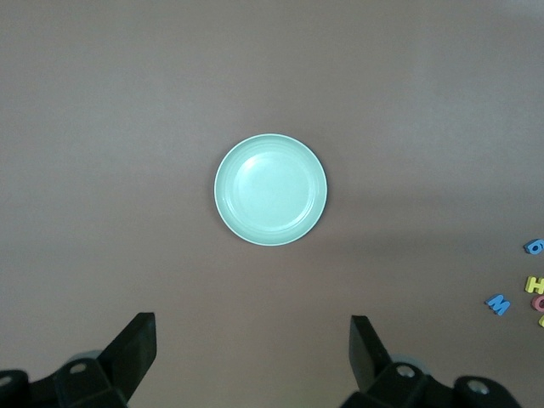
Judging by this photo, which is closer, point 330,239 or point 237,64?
point 237,64

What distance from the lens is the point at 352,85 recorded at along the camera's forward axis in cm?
58.2

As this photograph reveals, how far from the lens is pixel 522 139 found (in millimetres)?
599

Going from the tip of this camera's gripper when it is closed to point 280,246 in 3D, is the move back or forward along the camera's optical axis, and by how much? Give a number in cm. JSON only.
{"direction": "forward", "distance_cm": 45.8}

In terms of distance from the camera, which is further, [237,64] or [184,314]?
[184,314]

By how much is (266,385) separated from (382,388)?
0.649 m

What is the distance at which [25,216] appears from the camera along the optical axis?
0.610m

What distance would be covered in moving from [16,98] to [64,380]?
0.670 metres

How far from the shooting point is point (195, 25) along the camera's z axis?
1.856 ft

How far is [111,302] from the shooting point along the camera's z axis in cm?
63.6

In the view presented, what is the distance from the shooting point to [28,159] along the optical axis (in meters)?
0.595

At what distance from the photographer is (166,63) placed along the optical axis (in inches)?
22.61

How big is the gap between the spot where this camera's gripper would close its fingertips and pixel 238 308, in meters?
0.498

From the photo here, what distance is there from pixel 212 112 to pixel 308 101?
0.565 ft

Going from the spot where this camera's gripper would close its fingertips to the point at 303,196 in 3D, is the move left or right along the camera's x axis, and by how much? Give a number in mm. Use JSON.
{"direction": "right", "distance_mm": 62}

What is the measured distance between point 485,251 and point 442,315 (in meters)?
0.151

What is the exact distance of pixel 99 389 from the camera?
0.304ft

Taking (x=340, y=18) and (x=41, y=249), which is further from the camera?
(x=41, y=249)

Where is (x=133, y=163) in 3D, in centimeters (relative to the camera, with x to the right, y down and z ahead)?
(-25.8, -8.0, 59.9)

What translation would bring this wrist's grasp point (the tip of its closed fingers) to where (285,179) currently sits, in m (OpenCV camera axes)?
(0.029, -0.113, 0.436)

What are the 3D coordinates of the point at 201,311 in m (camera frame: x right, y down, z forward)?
(-0.144, 0.203, 0.641)

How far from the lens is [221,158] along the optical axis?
0.599 metres

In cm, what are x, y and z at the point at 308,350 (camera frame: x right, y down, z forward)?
(6.8, 28.5, 65.5)

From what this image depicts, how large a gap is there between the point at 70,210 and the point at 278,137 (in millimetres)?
410
